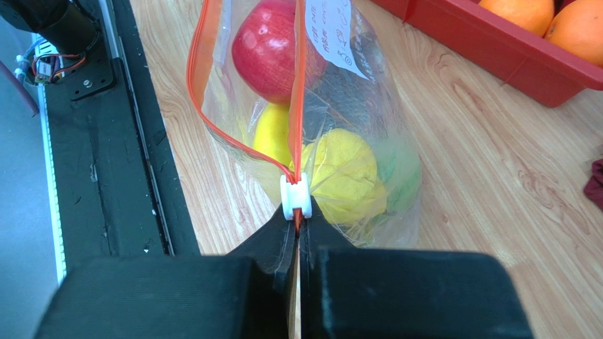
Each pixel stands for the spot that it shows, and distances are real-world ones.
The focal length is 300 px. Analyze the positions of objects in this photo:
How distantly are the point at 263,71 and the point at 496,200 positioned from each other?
28.0cm

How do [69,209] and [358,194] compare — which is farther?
[69,209]

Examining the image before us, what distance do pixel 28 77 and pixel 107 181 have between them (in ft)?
0.778

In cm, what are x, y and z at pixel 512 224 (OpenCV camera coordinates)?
(22.2, 5.8, 31.0)

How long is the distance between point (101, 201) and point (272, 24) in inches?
12.55

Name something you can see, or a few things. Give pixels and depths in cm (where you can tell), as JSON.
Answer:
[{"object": "white handwritten label", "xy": [332, 32]}, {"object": "orange-red zipper", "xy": [298, 92]}, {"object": "zip-top bag", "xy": [382, 215]}, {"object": "lemon", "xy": [346, 176], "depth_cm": 19.3}, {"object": "white slider", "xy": [296, 199], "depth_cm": 10.7}]

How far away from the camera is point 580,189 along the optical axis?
313 millimetres

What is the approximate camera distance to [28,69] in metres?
0.463

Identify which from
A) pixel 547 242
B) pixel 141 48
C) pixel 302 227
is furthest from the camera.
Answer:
pixel 141 48

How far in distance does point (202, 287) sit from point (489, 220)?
0.354 meters

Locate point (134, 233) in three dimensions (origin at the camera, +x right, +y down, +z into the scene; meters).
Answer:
(-0.194, 0.077, 0.359)

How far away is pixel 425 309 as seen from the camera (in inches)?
1.20

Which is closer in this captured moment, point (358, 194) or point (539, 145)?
point (358, 194)

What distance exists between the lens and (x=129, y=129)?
412 millimetres

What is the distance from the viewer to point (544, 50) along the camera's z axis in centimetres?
28.4

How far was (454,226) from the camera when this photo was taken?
12.48 inches

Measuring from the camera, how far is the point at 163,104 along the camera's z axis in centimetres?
41.7

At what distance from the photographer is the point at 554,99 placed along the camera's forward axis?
32.8cm
